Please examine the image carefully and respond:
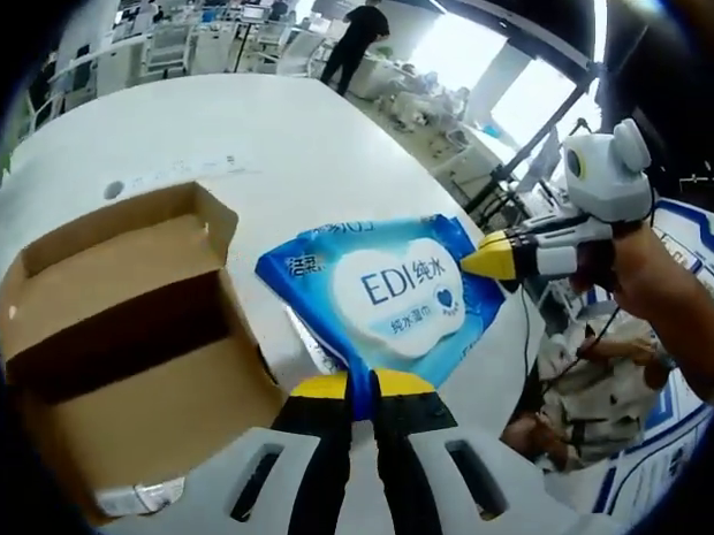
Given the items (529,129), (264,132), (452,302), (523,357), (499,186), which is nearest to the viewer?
(452,302)

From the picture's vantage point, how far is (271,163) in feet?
1.216

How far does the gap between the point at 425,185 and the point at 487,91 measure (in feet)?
14.226

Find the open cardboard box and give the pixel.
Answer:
(114, 334)

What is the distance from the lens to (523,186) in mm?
612

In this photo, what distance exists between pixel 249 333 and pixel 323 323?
6.4 centimetres

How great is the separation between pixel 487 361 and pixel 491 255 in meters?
0.248

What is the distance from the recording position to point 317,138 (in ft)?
1.563

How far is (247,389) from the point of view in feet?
0.613

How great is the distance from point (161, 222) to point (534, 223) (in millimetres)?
393

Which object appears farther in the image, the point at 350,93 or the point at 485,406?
the point at 350,93

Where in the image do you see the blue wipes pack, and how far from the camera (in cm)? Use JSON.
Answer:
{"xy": [385, 290], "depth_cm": 13.8}

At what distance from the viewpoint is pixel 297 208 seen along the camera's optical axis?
1.112 feet

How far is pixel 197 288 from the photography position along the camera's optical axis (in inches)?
5.86

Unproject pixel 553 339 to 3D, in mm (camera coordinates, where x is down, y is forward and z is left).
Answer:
(326, 770, -855)

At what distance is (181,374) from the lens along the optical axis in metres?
0.164

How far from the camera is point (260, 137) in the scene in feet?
1.322

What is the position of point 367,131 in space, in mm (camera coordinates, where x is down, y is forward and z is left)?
(-380, 605, -28)

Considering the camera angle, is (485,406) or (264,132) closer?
(485,406)
